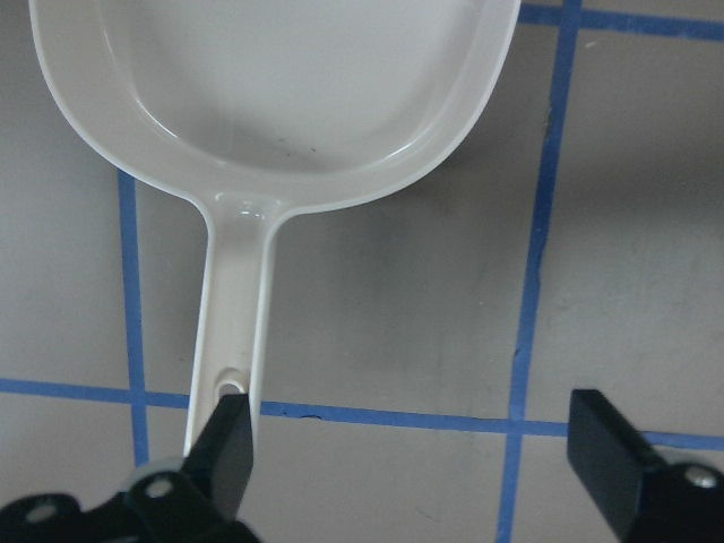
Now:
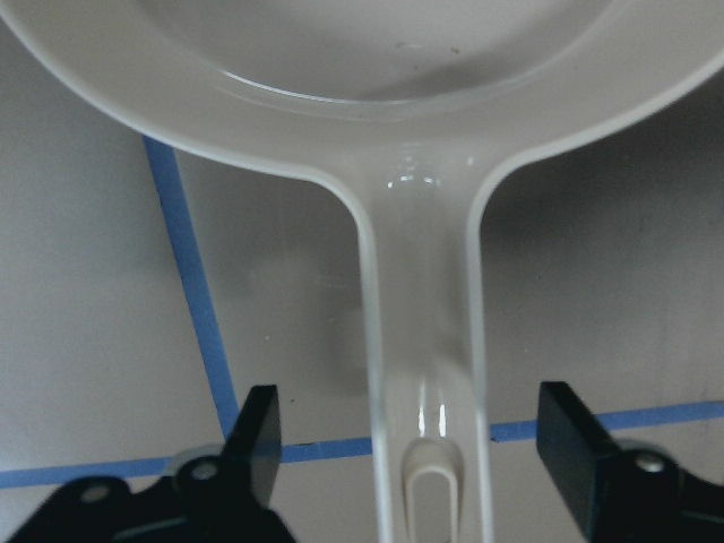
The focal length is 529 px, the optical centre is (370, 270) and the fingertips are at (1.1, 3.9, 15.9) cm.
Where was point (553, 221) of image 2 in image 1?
[370, 266]
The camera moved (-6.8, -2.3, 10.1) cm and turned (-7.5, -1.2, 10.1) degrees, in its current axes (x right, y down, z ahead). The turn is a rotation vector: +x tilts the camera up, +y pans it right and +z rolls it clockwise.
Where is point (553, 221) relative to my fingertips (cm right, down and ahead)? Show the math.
Same point in image 1: (370, 266)
Lens distortion: small
With the camera's turn undone = (370, 266) rotated by (7.5, 1.2, -10.1) degrees = (374, 196)
Disparity in x = 374 − 553 = -179 px
Pixels from centre = 374 − 370 = 4 px
Depth = (focal length × move right − pixels from centre × move ahead) ÷ disparity = (529 × (-6.8) − 4 × 10.1) ÷ (-179) = (-3597.2 − 40.4) ÷ (-179) = -3637.6 ÷ (-179) = 20.3 cm
Right of the camera = (x − centre x) × depth ÷ focal length = (553 − 370) × 20.3 ÷ 529 = 7.0 cm
Down from the camera = (y − centre y) × depth ÷ focal length = (221 − 270) × 20.3 ÷ 529 = -1.9 cm
From the fingertips = (right, down, depth) − fingertips = (7.0, -1.9, 20.3) − (1.1, 3.9, 15.9) = (5.9, -5.8, 4.4) cm
Between the fingers? no
